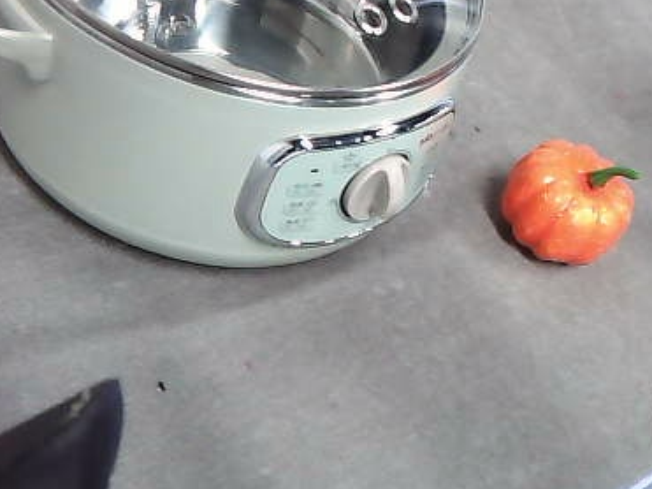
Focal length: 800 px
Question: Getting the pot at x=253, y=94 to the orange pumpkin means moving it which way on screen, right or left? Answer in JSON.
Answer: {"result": "right"}

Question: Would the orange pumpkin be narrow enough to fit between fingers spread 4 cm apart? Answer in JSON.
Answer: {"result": false}

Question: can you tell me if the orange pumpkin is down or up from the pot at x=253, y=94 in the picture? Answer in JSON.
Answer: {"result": "down"}

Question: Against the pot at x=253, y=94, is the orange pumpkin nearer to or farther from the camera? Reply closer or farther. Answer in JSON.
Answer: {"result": "farther"}

